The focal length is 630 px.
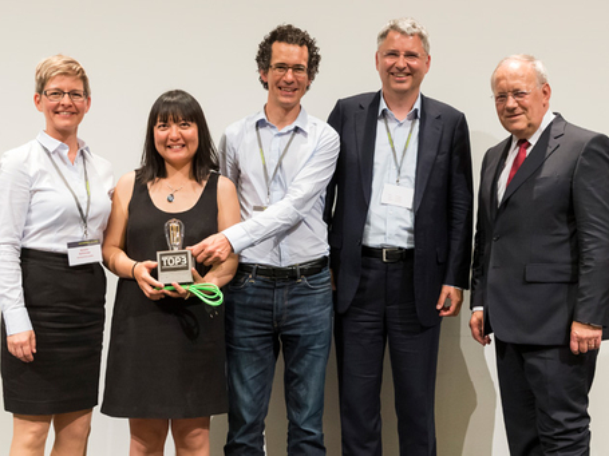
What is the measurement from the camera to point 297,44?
93.3 inches

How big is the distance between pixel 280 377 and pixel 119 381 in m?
1.18

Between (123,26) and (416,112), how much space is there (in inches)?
58.9

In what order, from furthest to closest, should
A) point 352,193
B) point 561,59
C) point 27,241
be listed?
1. point 561,59
2. point 352,193
3. point 27,241

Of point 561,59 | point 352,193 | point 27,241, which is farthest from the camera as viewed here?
point 561,59

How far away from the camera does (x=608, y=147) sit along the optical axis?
210cm

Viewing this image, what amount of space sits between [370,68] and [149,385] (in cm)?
181

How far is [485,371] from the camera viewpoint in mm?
3151

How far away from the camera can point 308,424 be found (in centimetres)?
244

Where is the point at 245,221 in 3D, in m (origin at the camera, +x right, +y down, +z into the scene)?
(-0.21, -0.02, 2.21)

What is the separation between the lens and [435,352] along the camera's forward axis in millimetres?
2600

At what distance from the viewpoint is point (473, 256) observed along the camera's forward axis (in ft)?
9.02

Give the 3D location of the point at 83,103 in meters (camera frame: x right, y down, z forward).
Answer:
(-0.77, -0.43, 2.21)

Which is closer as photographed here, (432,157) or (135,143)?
(432,157)

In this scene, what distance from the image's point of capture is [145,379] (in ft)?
6.91

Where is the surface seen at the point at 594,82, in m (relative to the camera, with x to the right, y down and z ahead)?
(1.39, -0.70, 3.03)

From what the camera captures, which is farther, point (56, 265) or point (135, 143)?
point (135, 143)

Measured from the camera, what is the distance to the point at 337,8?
9.99 ft

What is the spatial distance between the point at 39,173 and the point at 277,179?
83 cm

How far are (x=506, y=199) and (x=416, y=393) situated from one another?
0.88 m

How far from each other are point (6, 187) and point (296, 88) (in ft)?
3.51

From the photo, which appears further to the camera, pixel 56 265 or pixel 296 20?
pixel 296 20

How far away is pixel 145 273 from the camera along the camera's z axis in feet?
6.65
